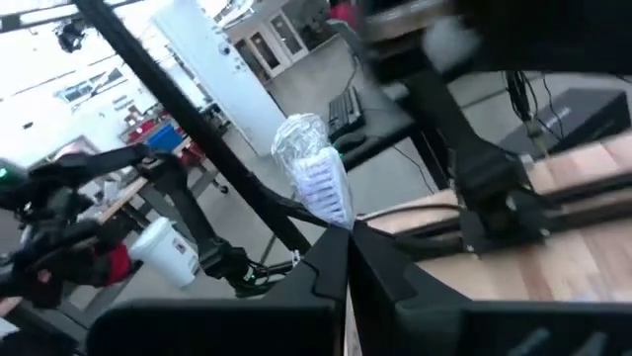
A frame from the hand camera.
Measured from the camera, the farther of the wrapped toothbrush @ (315, 182) and the point at (484, 273) is the point at (484, 273).
Measured from the camera, the farther of the point at (244, 149) and the point at (65, 325) is the point at (244, 149).
Measured from the camera, the farther of the point at (502, 23) and the point at (556, 180) is the point at (556, 180).
Measured from the camera, the farther of the point at (128, 43) and the point at (293, 32) is the point at (293, 32).
